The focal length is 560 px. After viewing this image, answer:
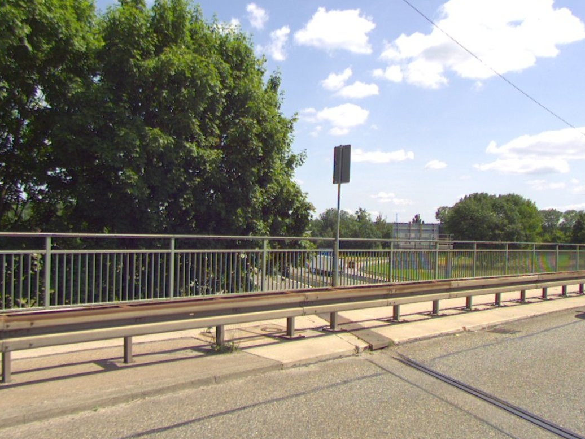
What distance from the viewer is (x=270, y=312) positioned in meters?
7.16

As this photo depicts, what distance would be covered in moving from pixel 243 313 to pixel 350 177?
761 centimetres

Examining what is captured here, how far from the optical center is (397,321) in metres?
9.43

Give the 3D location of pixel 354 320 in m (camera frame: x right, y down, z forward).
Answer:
(1.01, 1.61, 9.43)

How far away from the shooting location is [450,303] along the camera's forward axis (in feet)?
39.5

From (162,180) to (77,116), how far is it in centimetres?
229

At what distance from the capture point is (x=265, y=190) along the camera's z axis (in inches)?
583

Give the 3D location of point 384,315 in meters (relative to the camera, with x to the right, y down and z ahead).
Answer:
(1.59, 1.62, 10.00)

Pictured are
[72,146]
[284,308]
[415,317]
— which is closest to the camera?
[284,308]

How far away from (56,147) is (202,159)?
11.1ft

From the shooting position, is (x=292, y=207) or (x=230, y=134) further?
(x=292, y=207)

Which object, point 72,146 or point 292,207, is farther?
point 292,207

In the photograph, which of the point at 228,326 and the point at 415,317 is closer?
the point at 228,326

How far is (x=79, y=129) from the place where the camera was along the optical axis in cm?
1312

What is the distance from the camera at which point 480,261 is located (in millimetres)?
19523

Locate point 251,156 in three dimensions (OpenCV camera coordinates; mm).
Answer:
(-1016, -1489, 13718)

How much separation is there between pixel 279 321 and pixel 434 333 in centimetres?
241

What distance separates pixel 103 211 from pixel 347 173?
589 cm

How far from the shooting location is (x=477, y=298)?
13.3 m

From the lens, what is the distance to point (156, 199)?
13017 mm

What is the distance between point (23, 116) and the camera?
53.9 feet

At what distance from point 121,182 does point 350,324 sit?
5.82 meters

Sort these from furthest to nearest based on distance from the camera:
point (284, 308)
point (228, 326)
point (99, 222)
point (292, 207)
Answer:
1. point (292, 207)
2. point (99, 222)
3. point (228, 326)
4. point (284, 308)
